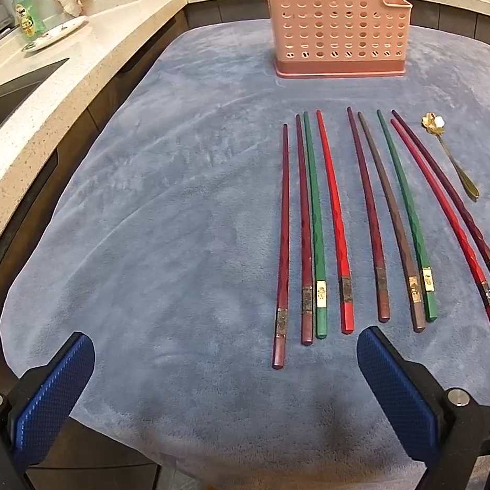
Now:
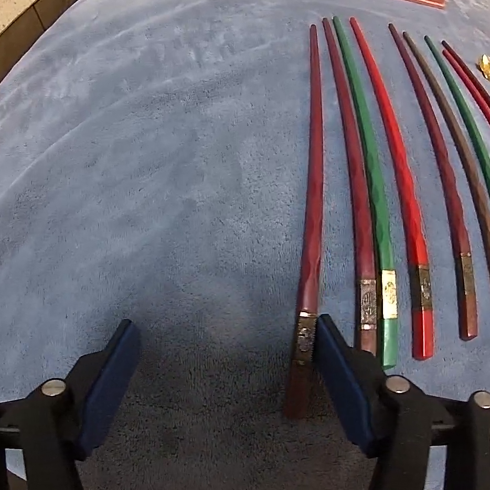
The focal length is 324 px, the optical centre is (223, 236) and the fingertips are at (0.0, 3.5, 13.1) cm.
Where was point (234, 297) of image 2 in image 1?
[232, 299]
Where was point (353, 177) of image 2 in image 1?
[303, 229]
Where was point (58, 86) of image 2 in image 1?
[120, 180]
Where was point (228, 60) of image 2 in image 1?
[230, 161]
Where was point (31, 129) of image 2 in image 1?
[106, 209]
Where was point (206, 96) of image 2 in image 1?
[216, 188]
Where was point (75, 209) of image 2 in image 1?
[141, 258]
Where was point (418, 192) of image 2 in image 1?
[348, 233]
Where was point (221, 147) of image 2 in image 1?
[225, 219]
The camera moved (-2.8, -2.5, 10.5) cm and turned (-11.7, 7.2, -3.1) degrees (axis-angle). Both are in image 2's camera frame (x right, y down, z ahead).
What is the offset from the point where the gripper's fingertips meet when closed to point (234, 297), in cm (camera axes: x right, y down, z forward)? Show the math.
Same point in image 1: (232, 299)
Lens distortion: small
Corrected for the turn = (232, 299) rotated by (11.7, -7.2, 3.1) degrees = (190, 231)
Shift in y = 231 − 297 = -66 px
Pixels from centre = 231 − 236 = -5 px
Depth = (focal length × move down − pixels from centre × move ahead) / shift = (324 × (-2.5) − (-5) × 10.5) / (-66) = (-810 − (-52.5)) / (-66) = -757.5 / (-66) = 11.5 cm
Right of the camera = (x − centre x) × depth / focal length = (234 − 223) × 11.5 / 324 = 0.4 cm
Down from the camera = (y − centre y) × depth / focal length = (297 − 236) × 11.5 / 324 = 2.2 cm
From the fingertips = (right, down, depth) − fingertips = (0.4, 2.2, 11.5) − (0.0, 3.5, 13.1) = (0.4, -1.3, -1.6) cm
Between the fingers? maybe
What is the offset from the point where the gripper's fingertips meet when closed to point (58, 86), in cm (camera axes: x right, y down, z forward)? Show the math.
Same point in image 1: (120, 180)
Lens distortion: too large to triangulate
Depth by eye ≈ 17.9 cm
Right of the camera ≈ -11.0 cm
Down from the camera ≈ -10.0 cm
From the fingertips = (right, down, depth) − fingertips = (-11.0, -10.0, 17.9) − (0.0, 3.5, 13.1) = (-11.0, -13.5, 4.8) cm
Between the fingers? no
